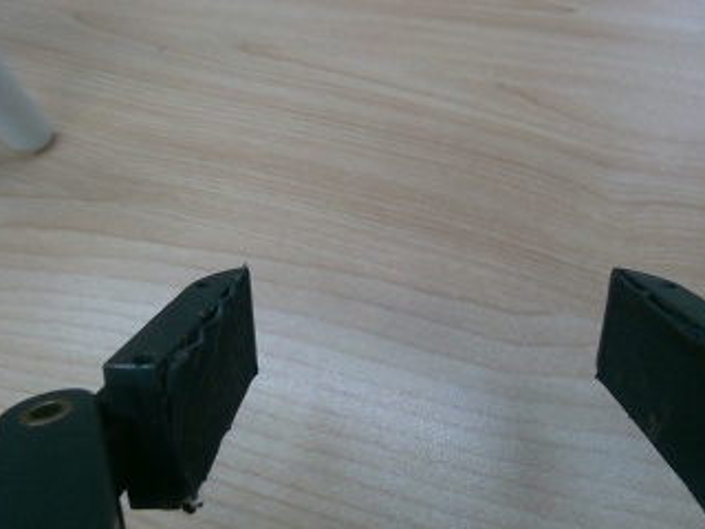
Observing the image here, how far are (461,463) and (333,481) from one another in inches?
1.37

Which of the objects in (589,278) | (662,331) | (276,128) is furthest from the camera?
(276,128)

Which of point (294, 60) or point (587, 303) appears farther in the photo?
point (294, 60)

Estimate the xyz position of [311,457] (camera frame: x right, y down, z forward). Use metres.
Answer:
(-0.011, 0.053, 0.132)

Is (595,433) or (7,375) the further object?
(7,375)

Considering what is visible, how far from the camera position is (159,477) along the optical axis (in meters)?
0.069

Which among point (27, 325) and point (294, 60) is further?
point (294, 60)

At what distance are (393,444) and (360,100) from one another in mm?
134

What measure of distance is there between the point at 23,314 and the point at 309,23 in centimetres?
16.7

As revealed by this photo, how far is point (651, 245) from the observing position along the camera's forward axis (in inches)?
5.99

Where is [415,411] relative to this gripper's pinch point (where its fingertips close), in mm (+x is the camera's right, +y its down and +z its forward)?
(1, 35, 24)

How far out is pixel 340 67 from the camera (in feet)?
0.679

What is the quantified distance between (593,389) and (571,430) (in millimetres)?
14

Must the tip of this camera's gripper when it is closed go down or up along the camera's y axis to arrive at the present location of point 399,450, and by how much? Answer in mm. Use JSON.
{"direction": "down", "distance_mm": 45}

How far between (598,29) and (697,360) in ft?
0.623

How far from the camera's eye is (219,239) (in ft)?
0.559

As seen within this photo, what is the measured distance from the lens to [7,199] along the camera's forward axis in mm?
189

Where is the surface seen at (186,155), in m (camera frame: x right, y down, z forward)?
(-0.064, -0.043, 0.191)

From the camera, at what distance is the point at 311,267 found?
161mm

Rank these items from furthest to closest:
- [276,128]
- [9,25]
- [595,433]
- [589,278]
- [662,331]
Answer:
1. [9,25]
2. [276,128]
3. [589,278]
4. [595,433]
5. [662,331]

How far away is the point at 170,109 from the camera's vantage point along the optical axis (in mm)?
204

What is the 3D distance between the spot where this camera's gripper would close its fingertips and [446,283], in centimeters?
4.4

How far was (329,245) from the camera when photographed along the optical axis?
0.164 metres

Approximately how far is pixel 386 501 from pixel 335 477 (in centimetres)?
1.5

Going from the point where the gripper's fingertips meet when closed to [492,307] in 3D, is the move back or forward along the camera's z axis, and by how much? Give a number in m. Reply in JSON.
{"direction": "forward", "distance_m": 0.036}

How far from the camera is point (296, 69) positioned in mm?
209

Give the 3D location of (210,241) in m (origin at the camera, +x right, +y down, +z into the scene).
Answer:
(-0.049, -0.008, 0.170)
